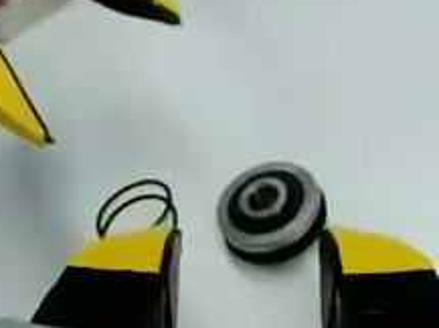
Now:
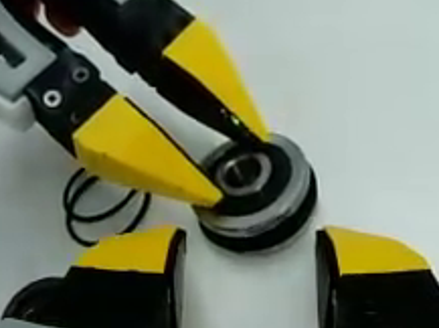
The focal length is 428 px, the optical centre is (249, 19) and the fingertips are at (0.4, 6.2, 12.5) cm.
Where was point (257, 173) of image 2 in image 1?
[275, 197]
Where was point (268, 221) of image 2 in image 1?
[283, 238]
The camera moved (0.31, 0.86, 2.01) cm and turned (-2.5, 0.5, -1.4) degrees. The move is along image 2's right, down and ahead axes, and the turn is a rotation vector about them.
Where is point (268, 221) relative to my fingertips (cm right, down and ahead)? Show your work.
Match in image 1: (283, 238)
Lens distortion: too large to triangulate
Depth by eye ≈ 12.0 cm
Right of the camera ≈ 0.6 cm
Down from the camera ≈ 6.1 cm
Offset = (right, down, depth) - fingertips = (0.6, 6.1, 12.0) - (0.4, 6.2, 12.5) = (0.2, -0.1, -0.5) cm
Between the fingers? yes
